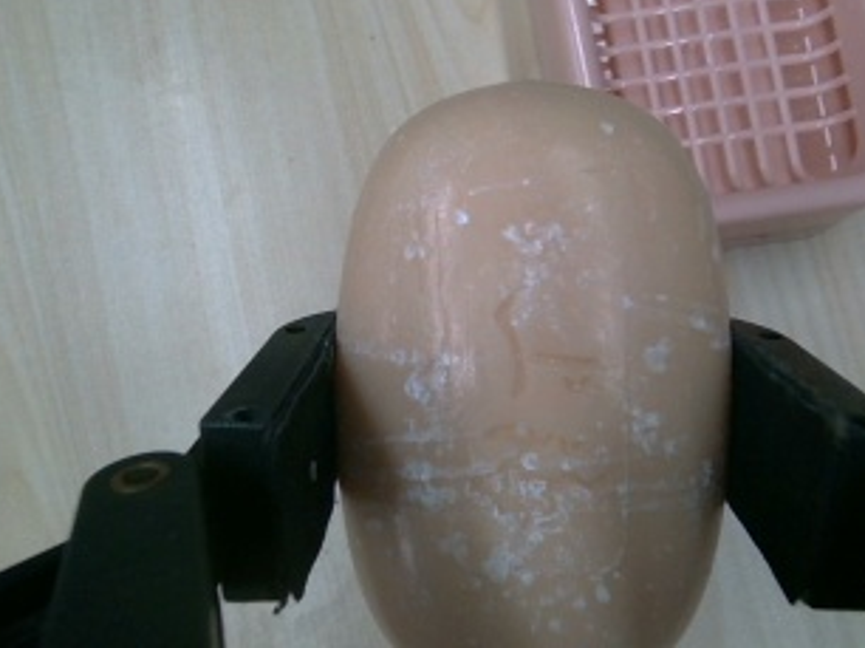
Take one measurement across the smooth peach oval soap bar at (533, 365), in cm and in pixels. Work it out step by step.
Real size ≈ 5.2 cm
Endpoints: (340, 365), (727, 365)
Apparent size = 727 - 340 = 387 px
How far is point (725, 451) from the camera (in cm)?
8.5
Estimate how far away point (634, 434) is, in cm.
7.5
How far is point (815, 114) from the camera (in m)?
0.164
